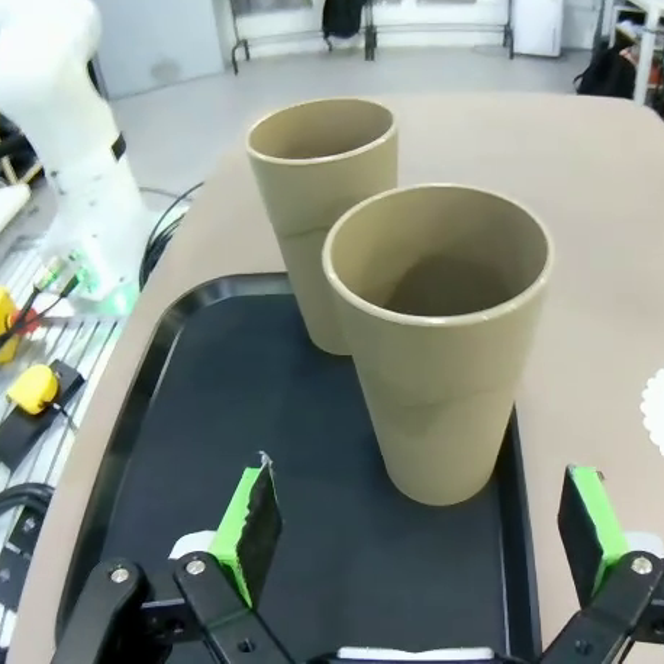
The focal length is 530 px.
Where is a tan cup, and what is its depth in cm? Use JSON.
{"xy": [438, 268], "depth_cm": 24.6}
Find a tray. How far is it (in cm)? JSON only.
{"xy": [377, 569], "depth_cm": 26.0}
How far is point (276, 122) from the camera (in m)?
0.29
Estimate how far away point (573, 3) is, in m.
3.17
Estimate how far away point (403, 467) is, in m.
0.26
